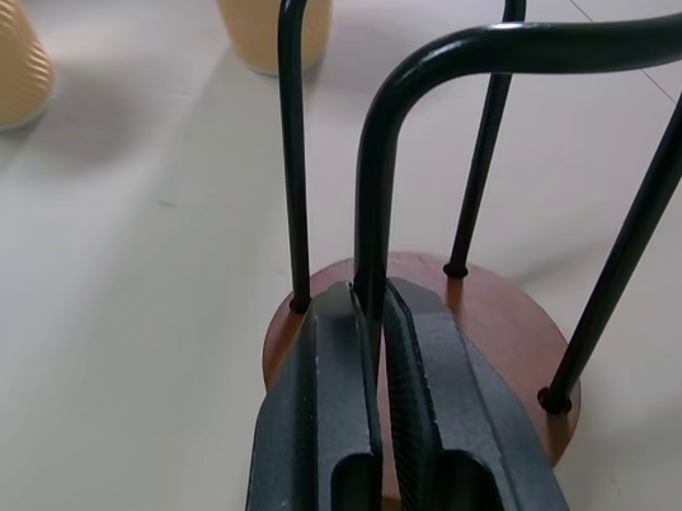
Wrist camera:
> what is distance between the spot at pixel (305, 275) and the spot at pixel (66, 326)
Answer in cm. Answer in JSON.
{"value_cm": 11.9}
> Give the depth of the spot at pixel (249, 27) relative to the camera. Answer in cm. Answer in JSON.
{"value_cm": 24.0}
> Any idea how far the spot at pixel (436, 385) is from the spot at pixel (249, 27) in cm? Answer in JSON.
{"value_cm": 22.3}
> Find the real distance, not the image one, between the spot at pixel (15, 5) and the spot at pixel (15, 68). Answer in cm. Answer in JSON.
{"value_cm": 2.8}
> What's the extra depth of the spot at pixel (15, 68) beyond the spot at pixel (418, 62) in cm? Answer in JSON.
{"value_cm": 15.8}
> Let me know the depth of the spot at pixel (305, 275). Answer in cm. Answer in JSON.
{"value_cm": 15.2}
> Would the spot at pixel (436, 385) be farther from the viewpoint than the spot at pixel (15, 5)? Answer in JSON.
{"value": false}
